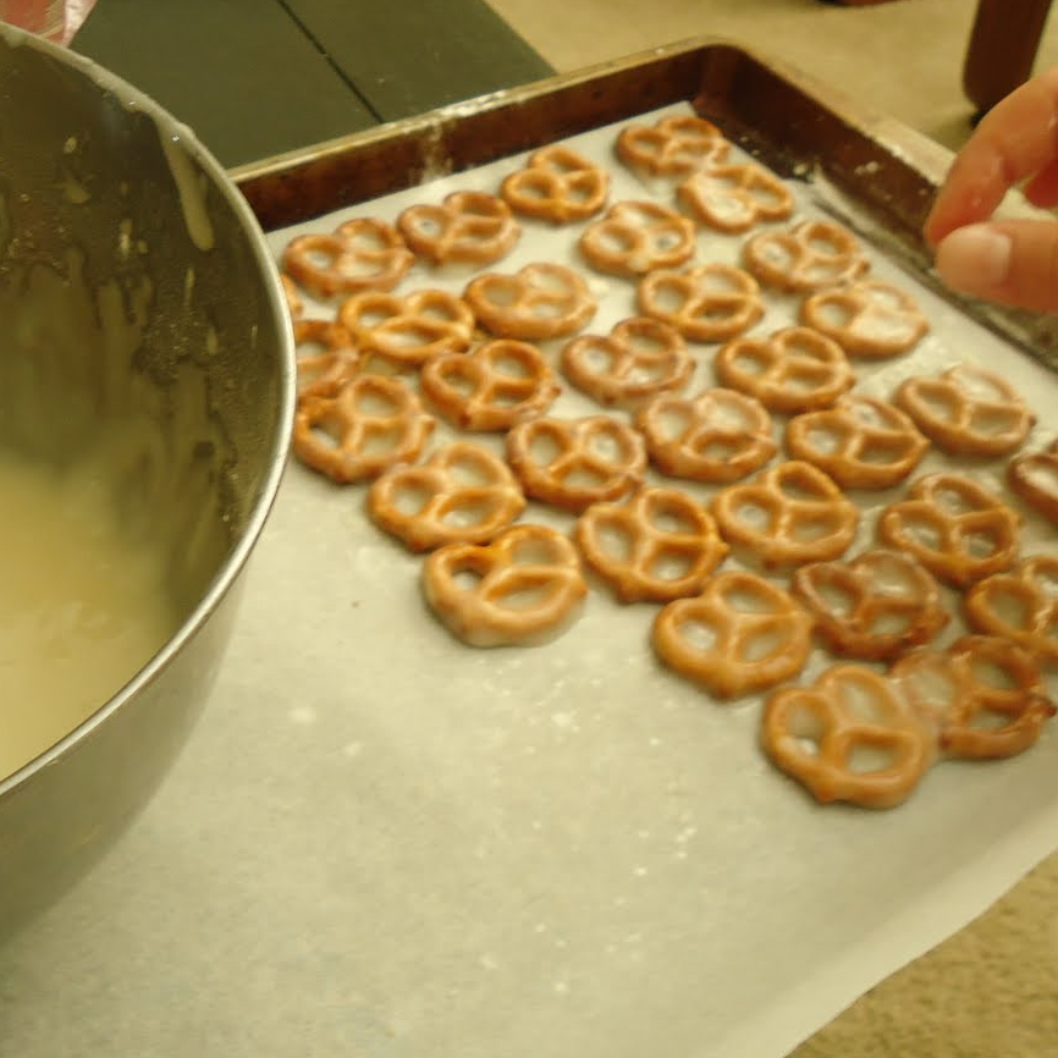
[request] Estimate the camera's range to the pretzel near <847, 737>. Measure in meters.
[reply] It's roughly 0.494 m from the lens.
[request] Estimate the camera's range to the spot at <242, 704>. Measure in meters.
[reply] It's roughly 0.489 m from the lens.
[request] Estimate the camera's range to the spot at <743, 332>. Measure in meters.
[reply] It's roughly 0.612 m from the lens.
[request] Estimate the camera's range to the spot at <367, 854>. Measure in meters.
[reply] It's roughly 0.462 m from the lens.
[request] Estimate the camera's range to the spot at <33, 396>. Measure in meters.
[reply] It's roughly 0.472 m from the lens.
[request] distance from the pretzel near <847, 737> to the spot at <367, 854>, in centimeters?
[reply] About 13.2 cm, straight-line.
